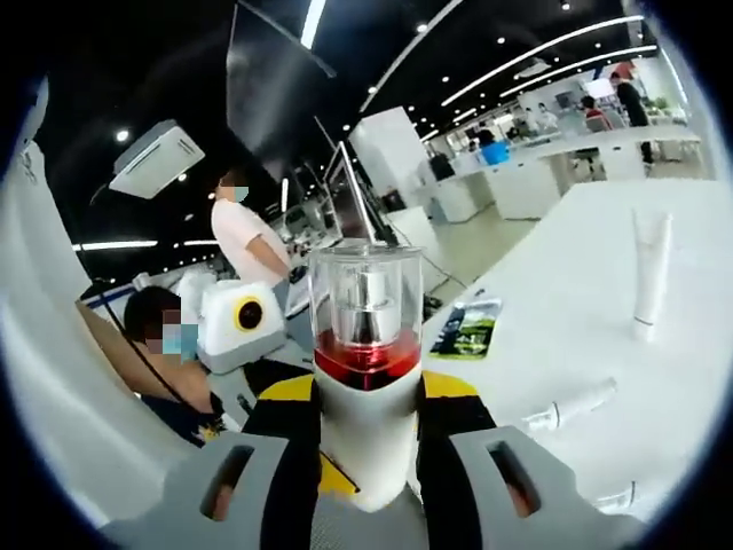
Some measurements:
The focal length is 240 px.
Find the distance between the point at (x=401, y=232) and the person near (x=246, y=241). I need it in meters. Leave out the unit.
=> 1.284
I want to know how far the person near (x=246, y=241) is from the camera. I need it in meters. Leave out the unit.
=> 1.114
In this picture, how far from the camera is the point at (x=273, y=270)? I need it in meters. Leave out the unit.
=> 1.216
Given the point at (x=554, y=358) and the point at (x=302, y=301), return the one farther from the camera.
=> point at (x=302, y=301)
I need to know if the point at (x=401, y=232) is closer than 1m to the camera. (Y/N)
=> N
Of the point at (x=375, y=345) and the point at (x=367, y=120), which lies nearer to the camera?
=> point at (x=375, y=345)
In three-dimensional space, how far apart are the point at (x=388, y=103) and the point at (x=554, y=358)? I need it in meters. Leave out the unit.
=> 5.119
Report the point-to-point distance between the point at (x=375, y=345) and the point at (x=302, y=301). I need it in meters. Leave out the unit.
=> 0.434
